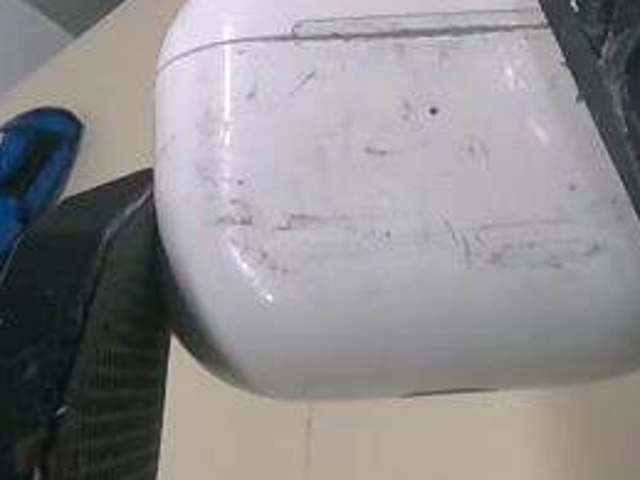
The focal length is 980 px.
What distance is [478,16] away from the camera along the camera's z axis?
8.7cm

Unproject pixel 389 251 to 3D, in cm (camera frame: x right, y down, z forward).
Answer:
(0.6, 0.1, 8.2)

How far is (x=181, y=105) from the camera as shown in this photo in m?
0.09

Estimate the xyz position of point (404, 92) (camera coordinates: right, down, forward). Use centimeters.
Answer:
(0.7, -1.3, 8.6)

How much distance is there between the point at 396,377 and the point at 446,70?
0.03 metres

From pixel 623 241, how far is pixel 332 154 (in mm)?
26

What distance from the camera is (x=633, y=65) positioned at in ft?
0.25

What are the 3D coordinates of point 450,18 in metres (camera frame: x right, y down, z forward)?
(0.012, -0.020, 0.087)

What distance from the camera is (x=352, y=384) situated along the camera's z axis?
8.8cm

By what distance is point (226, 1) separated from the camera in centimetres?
9.0

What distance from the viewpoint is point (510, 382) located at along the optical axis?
0.289 feet

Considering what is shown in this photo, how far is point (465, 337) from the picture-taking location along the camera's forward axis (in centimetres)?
8.4

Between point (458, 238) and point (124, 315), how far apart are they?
0.093 feet

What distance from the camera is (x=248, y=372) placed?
0.09m

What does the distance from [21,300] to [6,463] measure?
0.02m

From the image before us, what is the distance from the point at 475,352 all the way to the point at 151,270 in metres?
0.03

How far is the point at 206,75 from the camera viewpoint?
8.8cm
